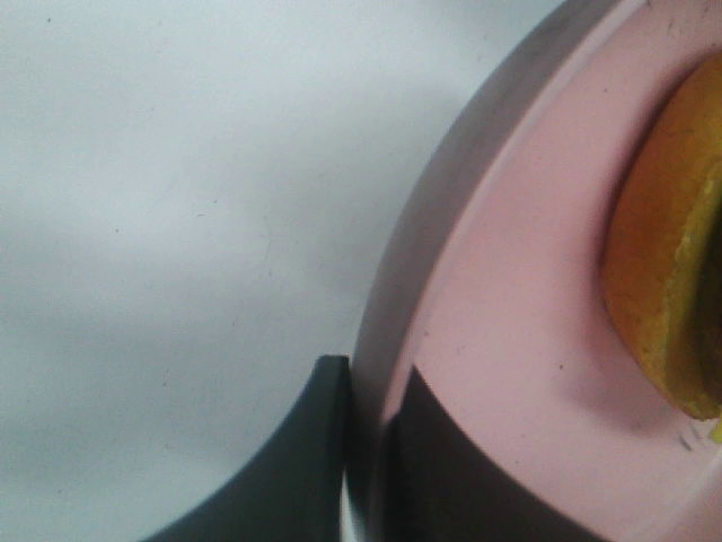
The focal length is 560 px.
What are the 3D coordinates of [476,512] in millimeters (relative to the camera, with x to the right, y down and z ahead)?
(13, 30, 64)

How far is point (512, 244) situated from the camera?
0.119 m

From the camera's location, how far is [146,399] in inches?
9.43

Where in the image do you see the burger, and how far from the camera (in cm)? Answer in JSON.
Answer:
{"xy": [666, 259], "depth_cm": 12.1}

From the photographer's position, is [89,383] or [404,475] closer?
[404,475]

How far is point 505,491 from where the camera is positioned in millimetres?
69

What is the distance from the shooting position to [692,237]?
119 mm

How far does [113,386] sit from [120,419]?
0.052 feet

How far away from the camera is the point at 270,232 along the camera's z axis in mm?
246

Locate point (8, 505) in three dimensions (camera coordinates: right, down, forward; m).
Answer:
(-0.139, 0.101, 0.223)

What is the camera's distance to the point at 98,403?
0.754 ft

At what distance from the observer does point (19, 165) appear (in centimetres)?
19.3

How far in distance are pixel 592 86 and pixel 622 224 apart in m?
0.035

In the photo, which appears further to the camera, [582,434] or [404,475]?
[582,434]

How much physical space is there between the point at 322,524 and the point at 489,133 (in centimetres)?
5.6

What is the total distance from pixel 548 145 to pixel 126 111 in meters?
0.155

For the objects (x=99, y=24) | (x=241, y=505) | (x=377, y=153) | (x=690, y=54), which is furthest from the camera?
(x=377, y=153)

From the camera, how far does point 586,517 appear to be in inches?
6.03
